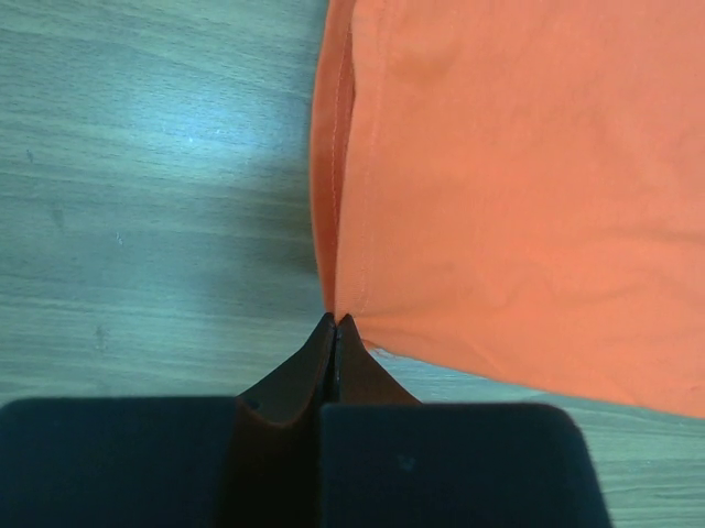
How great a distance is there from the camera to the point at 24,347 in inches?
7.70

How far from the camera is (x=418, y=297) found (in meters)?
0.222

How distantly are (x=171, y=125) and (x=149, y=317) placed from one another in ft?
0.292

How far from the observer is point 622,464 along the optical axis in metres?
0.287

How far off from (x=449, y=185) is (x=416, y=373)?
0.104 meters

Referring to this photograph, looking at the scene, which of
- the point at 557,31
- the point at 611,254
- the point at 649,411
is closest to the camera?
the point at 557,31

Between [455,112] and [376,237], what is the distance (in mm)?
70

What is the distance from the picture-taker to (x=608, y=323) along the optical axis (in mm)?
253

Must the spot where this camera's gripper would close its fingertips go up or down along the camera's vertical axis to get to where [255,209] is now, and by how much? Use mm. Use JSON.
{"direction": "up", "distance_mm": 47}

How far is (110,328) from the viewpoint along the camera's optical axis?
201 mm

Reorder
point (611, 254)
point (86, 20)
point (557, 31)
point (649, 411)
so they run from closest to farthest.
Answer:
point (86, 20) → point (557, 31) → point (611, 254) → point (649, 411)

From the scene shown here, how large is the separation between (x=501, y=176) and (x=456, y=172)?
0.082ft

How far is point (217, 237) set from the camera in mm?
203

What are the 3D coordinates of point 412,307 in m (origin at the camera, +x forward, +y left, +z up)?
(0.223, -0.029, -0.020)

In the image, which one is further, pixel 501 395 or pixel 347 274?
pixel 501 395

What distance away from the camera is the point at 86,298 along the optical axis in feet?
0.645

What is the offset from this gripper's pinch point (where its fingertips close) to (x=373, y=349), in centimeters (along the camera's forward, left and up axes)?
(8.1, -1.6, -2.4)

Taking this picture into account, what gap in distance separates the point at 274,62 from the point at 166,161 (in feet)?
0.215

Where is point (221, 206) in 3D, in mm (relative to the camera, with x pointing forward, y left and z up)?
(200, 62, 29)

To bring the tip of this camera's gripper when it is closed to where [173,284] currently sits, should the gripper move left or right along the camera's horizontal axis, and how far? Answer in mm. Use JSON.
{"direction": "left", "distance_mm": 80}

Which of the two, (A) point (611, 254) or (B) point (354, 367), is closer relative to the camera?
(B) point (354, 367)

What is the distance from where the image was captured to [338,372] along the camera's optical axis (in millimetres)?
92

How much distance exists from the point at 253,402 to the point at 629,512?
339mm

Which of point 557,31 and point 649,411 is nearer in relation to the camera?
point 557,31

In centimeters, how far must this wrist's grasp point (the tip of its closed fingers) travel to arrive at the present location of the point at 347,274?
6.5

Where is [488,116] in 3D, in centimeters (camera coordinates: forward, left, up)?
(20.9, -6.5, 7.5)

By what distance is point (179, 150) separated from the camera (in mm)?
191
